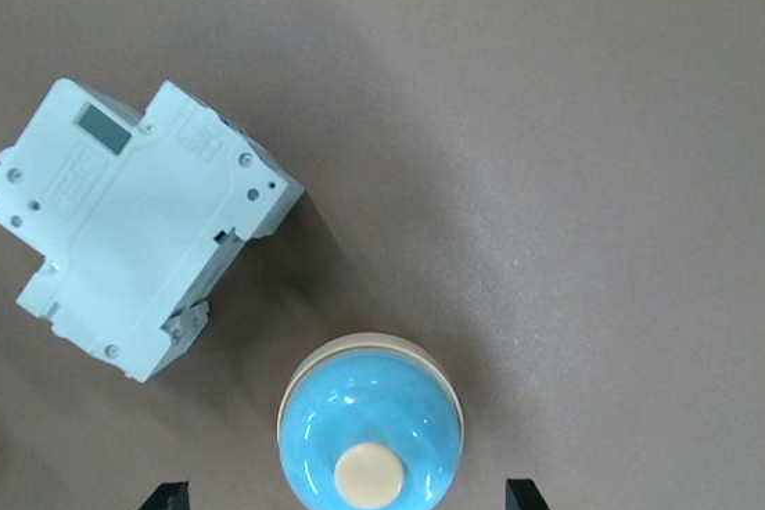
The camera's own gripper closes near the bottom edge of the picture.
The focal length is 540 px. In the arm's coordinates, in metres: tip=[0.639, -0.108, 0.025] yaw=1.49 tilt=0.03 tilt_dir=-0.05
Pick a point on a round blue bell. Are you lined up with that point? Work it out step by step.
Round blue bell: at (370, 435)
Spot straight below the gripper: (347, 489)
Error right in the image ≈ 0.008 m
Error up in the image ≈ 0.020 m
Image right, in the arm's axes = (cos(yaw), sin(yaw)) = (cos(1.49), sin(1.49)) = (0.081, 0.997)
Image up, in the arm's axes = (-sin(yaw), cos(yaw)) = (-0.997, 0.081)
Move = error right × image right + error up × image up = 0.008 × (0.081, 0.997) + 0.020 × (-0.997, 0.081) = (-0.019, 0.010) m
Target = tip + move = (0.639, -0.108) + (-0.019, 0.010) = (0.620, -0.098) m
Length of the move = √((-0.019)² + 0.010²) = 0.021 m
Lined up (within 0.02 m)? 0.021 ≥ 0.02, so no
